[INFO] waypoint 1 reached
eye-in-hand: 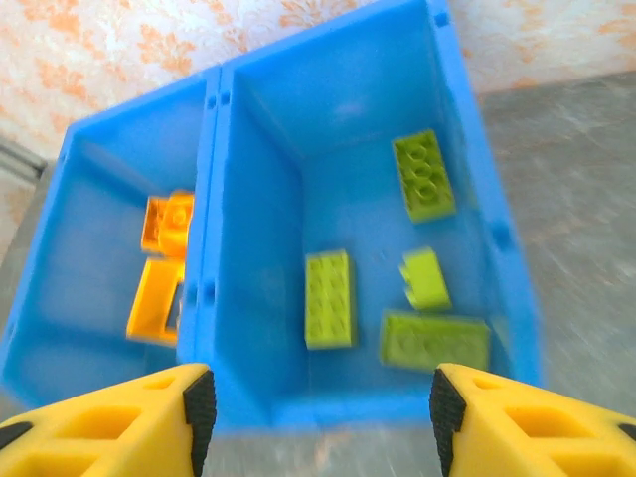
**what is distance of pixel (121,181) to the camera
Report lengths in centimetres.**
35

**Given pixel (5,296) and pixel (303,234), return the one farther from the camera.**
pixel (5,296)

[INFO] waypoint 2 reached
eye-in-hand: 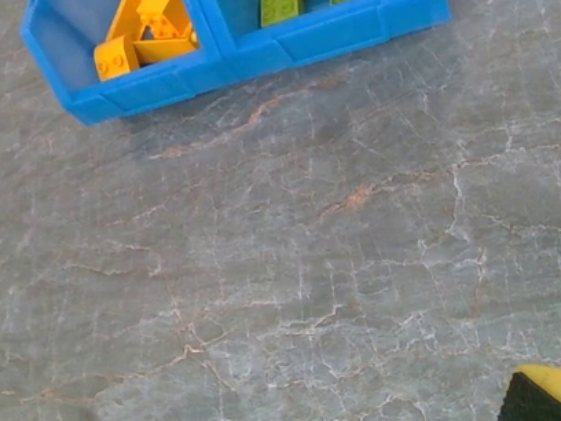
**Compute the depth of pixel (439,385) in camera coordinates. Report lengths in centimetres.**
30

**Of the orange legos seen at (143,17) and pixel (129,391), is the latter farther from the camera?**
No

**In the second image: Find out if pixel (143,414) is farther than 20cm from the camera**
Yes

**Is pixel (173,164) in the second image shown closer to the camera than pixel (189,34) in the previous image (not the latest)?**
No

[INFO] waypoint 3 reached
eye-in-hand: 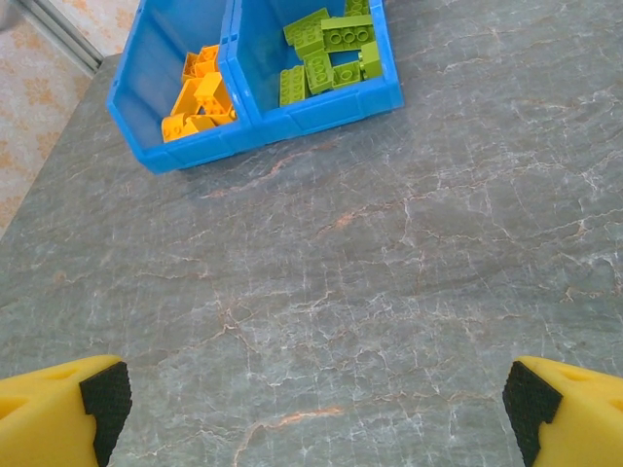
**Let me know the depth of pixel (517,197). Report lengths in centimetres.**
32

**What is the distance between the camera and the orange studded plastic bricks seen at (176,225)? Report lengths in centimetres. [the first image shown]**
33

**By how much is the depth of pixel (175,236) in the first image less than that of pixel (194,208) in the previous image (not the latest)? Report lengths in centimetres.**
9

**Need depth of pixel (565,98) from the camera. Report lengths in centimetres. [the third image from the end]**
29

